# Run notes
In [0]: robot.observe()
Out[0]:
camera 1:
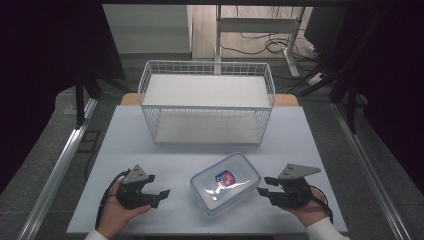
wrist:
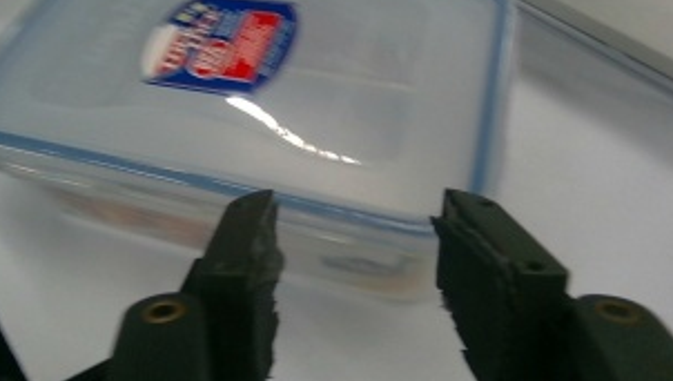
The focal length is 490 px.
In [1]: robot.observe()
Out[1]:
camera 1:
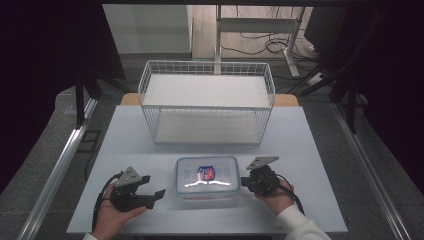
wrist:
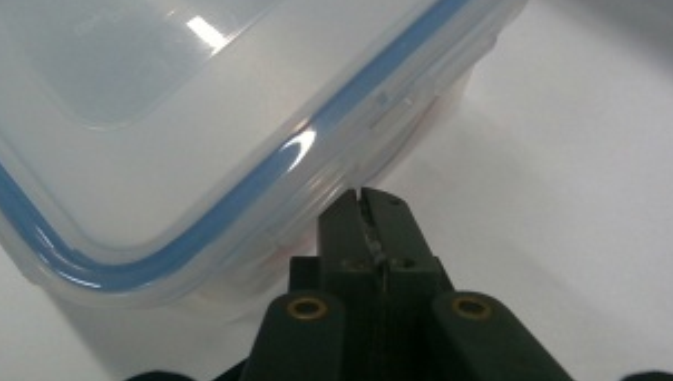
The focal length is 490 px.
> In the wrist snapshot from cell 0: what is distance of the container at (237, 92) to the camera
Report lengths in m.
0.170 m
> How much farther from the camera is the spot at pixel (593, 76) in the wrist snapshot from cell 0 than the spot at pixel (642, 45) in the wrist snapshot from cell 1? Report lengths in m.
0.087 m
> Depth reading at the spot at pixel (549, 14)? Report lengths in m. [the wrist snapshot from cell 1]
0.177 m
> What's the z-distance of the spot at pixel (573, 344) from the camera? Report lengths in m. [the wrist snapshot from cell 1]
0.134 m
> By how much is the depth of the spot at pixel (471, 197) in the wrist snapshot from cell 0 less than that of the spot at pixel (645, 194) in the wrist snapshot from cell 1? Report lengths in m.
0.050 m
